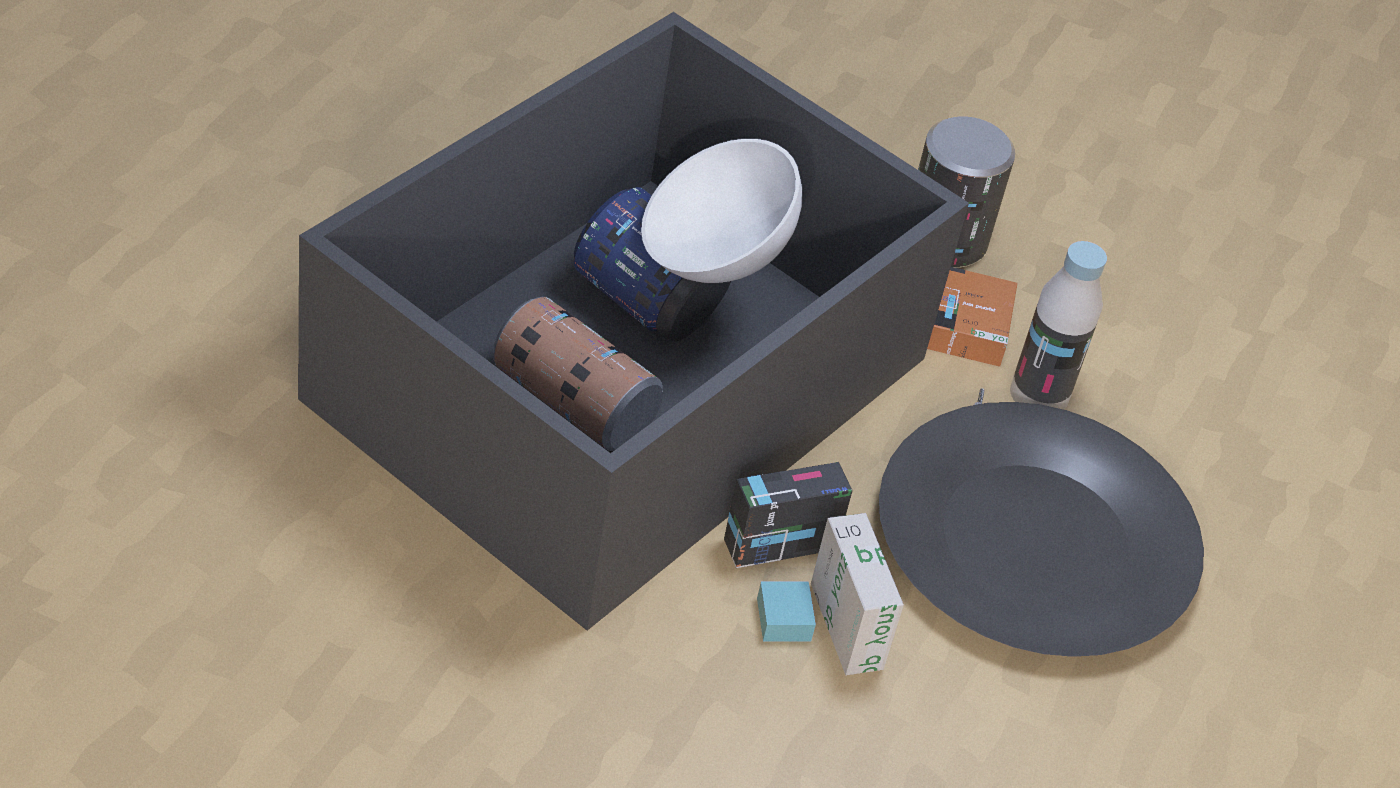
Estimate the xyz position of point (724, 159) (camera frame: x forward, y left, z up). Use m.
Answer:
(1.797, -0.019, 0.182)

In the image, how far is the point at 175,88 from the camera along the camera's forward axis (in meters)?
1.977

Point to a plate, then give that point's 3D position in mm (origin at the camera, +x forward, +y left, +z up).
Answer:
[1041, 529], at (1754, -259, -103)

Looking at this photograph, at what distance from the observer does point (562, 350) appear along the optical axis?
5.679 ft

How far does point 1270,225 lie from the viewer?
204.1cm

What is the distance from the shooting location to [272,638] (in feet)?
5.242

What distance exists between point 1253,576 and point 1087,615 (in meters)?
0.149

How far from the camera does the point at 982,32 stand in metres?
2.180

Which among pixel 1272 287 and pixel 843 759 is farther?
pixel 1272 287

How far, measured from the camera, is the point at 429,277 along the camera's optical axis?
69.93 inches

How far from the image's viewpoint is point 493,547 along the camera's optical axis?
5.468ft

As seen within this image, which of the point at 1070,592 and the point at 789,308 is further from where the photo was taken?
the point at 789,308

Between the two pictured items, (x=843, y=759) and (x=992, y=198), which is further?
(x=992, y=198)

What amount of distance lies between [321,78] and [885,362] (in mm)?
574

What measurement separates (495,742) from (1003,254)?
0.668 m

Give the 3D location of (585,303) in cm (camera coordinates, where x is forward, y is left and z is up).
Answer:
(185.8, 9.2, 7.3)

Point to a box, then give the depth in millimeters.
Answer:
(974,317), 1870 millimeters

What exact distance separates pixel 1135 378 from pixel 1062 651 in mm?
318

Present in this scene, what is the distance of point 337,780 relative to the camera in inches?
60.09
